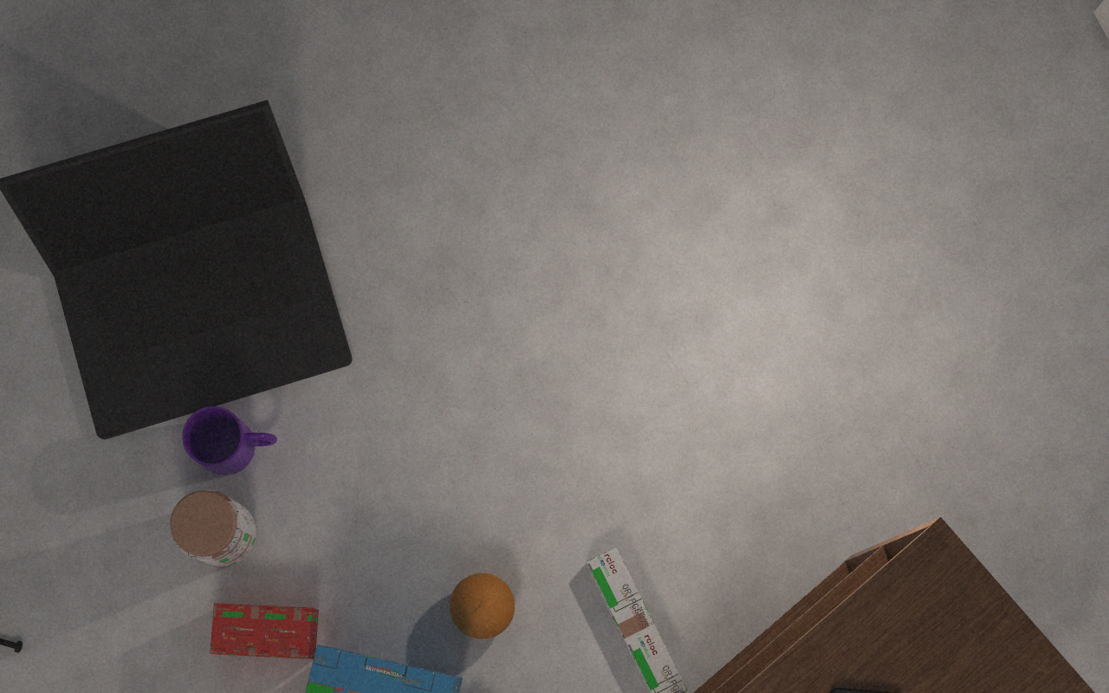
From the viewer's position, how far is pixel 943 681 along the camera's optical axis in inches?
74.04

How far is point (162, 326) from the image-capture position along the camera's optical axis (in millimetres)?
2495

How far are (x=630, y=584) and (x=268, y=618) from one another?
464 mm

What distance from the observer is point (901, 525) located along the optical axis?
2467 mm

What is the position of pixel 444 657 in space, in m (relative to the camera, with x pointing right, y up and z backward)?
(-0.144, -0.404, -2.432)

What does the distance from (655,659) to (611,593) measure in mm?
101

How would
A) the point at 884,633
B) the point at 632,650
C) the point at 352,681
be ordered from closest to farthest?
the point at 884,633 → the point at 352,681 → the point at 632,650

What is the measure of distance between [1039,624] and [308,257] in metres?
1.080

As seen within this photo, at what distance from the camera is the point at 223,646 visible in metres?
2.363

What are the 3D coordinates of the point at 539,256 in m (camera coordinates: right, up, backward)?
(-0.020, 0.121, -2.529)

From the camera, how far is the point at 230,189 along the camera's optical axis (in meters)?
2.461

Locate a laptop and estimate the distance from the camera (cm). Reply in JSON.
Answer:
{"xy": [184, 268], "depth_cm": 251.1}

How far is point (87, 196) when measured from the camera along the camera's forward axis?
2.391 metres

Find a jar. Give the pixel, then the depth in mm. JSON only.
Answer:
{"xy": [212, 527], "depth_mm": 2307}

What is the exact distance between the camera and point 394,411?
2.490m

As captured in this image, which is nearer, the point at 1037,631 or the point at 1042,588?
the point at 1037,631

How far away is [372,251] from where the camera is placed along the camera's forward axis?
252.9 cm

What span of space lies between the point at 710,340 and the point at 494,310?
0.963ft

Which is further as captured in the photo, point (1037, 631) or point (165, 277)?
point (165, 277)
